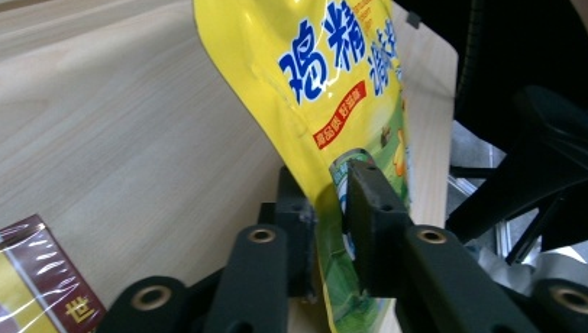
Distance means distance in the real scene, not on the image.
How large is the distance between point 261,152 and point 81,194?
9.3cm

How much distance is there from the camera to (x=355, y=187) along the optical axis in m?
0.097

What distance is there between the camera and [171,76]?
0.194 m

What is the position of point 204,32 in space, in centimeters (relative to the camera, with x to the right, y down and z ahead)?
(-1.9, -2.9, 6.7)

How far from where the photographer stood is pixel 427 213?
228mm

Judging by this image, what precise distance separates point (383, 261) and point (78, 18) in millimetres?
217

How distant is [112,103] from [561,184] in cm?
52.6

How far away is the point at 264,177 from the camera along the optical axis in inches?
7.17

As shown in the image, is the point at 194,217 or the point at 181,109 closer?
the point at 194,217

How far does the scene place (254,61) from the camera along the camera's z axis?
8.1 cm

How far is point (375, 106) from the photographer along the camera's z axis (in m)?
0.161

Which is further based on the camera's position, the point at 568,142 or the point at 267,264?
the point at 568,142

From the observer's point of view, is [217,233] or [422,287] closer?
[422,287]

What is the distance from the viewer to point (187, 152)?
16.9cm

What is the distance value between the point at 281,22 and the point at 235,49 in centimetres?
2.2

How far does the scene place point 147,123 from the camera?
0.168 metres

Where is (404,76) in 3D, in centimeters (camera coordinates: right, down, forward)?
(12.1, -9.9, 33.9)
